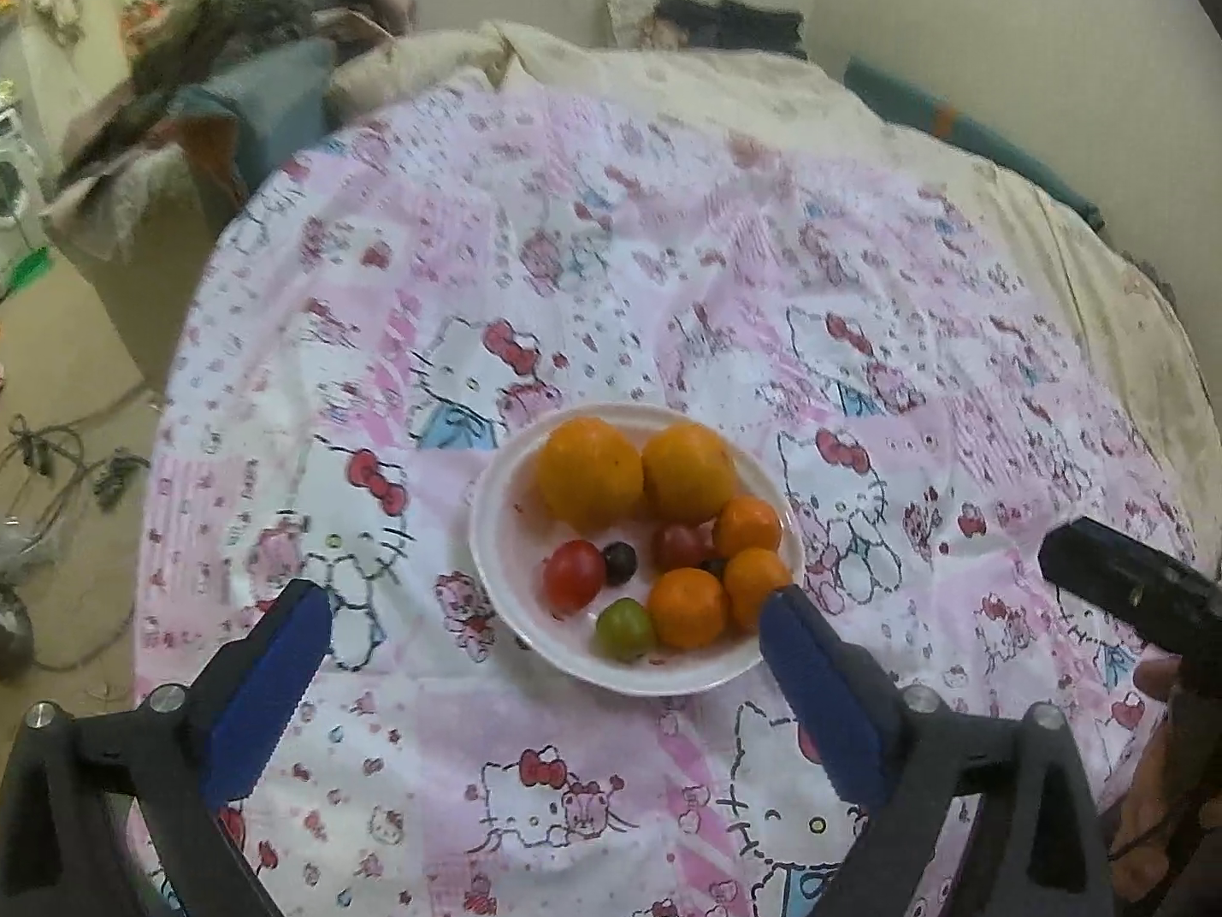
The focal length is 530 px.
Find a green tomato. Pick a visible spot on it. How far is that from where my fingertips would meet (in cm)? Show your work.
Where the fingertips would meet: at (541, 576), depth ≈ 13.1 cm
Green tomato: at (622, 629), depth ≈ 25.0 cm
Forward = object depth − fingertip depth = 25.0 − 13.1 = 11.9 cm
Right of the fingertips ≈ 4.0 cm
Down from the fingertips ≈ 6.0 cm
Straight-line distance = √(forward² + right² + down²) = √(11.9² + 4.0² + 6.0²) = 13.9 cm
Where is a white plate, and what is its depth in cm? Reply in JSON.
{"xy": [513, 532], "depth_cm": 30.0}
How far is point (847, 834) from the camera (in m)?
0.18
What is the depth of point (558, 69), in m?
0.75
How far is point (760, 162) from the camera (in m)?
0.59
